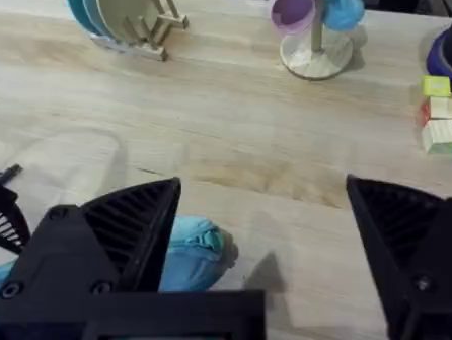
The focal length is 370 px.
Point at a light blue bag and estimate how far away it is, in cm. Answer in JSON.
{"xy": [201, 254], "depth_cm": 34.3}
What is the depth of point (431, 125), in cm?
42.6
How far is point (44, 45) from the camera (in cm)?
58.8
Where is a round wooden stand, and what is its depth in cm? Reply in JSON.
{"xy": [313, 65], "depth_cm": 50.7}
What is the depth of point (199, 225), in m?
0.366
